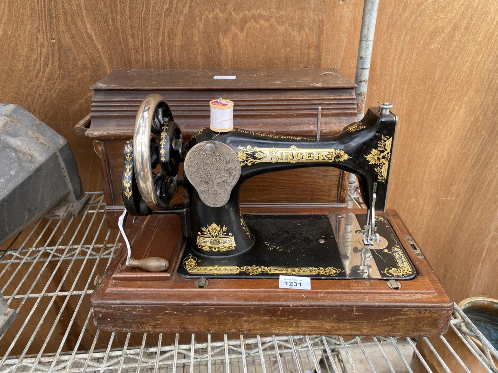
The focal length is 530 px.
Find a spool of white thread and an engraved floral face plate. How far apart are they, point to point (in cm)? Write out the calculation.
Spool of white thread: pixel (221, 115), depth ≈ 71.2 cm
Engraved floral face plate: pixel (212, 171), depth ≈ 73.6 cm
Offset in the image plane ≈ 7.6 cm
Depth offset = 73.6 − 71.2 = 2.4 cm
Total distance = √(offset in the image plane² + depth offset²) = √(7.6² + 2.4²) = 8.0 cm
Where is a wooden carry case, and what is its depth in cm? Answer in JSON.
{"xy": [262, 296], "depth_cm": 73.4}
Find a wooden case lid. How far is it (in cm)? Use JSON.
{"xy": [225, 84], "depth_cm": 89.0}
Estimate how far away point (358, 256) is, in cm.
79.0
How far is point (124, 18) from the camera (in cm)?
97.8
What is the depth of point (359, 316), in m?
0.735
